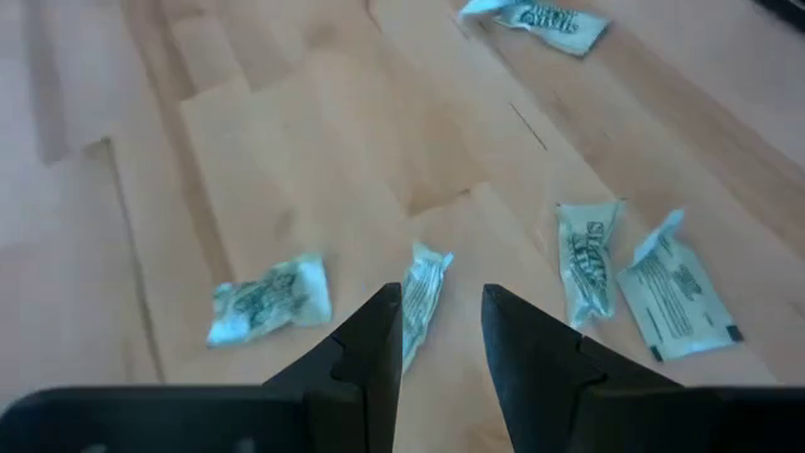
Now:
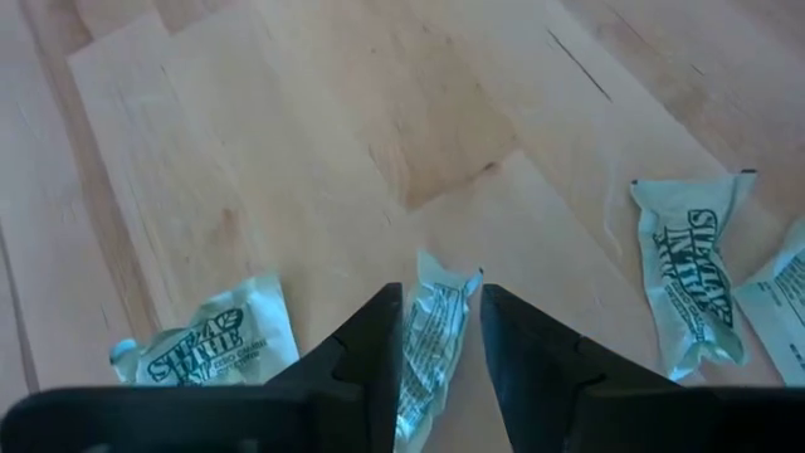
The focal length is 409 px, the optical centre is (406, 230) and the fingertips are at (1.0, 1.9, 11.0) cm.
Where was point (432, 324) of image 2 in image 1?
[420, 286]
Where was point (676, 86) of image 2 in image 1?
[592, 146]
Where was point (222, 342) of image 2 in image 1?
[280, 294]
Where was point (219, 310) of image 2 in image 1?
[279, 274]
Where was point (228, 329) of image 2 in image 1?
[284, 286]
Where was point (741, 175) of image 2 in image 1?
[620, 201]
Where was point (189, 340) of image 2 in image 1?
[258, 291]
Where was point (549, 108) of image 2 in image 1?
[507, 155]
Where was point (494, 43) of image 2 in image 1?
[474, 110]
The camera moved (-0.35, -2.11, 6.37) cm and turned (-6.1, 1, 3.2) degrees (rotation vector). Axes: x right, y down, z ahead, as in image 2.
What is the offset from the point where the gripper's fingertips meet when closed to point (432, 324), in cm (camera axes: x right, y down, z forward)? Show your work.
Same point in image 1: (420, 286)
Lens distortion: small
Without the rotation = (420, 286) rotated by (6.1, -1, -3.2) degrees = (415, 241)
Parallax in y = 241 − 324 = -83 px
Pixels from centre = 241 − 230 = 11 px
Depth = (focal length × move down − pixels from centre × move ahead) ÷ parallax = (409 × (-2.11) − 11 × 6.37) ÷ (-83) = (-862.99 − 70.07) ÷ (-83) = -933.06 ÷ (-83) = 11.2 cm
Right of the camera = (x − centre x) × depth ÷ focal length = (432 − 406) × 11.2 ÷ 409 = 0.7 cm
Down from the camera = (y − centre y) × depth ÷ focal length = (324 − 230) × 11.2 ÷ 409 = 2.6 cm
Offset = (right, down, depth) − fingertips = (0.7, 2.6, 11.2) − (1.0, 1.9, 11.0) = (-0.3, 0.7, 0.2) cm
Is that point where the fingertips would close? yes
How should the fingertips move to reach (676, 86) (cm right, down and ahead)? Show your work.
Same point in image 1: (592, 146)
Lens distortion: small
Without the rotation = (592, 146) rotated by (6.1, -1, -3.2) degrees = (582, 90)
Parallax in x = 582 − 676 = -94 px
Pixels from centre = 582 − 406 = 176 px
Depth = (focal length × move right − pixels from centre × move ahead) ÷ parallax = (409 × (-0.35) − 176 × 6.37) ÷ (-94) = (-143.15 − 1121.12) ÷ (-94) = -1264.27 ÷ (-94) = 13.4 cm
Right of the camera ≈ 9.0 cm
Down from the camera ≈ -4.8 cm
Offset = (right, down, depth) − fingertips = (9.0, -4.8, 13.4) − (1.0, 1.9, 11.0) = (8.0, -6.7, 2.4) cm
Is that point where the fingertips would close? no
